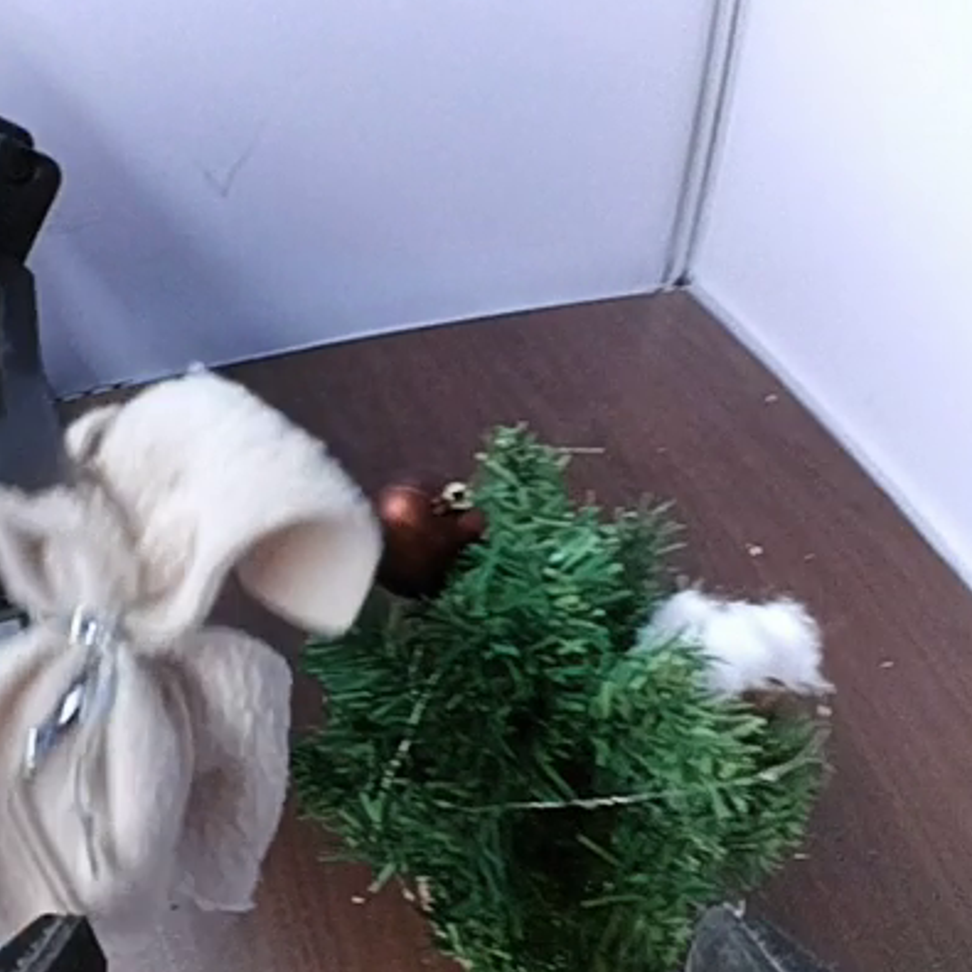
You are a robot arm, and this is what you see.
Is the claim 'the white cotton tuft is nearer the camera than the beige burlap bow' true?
No.
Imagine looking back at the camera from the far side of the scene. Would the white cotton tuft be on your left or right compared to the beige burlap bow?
Left.
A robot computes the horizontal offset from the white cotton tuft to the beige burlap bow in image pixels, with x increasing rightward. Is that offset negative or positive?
Negative.
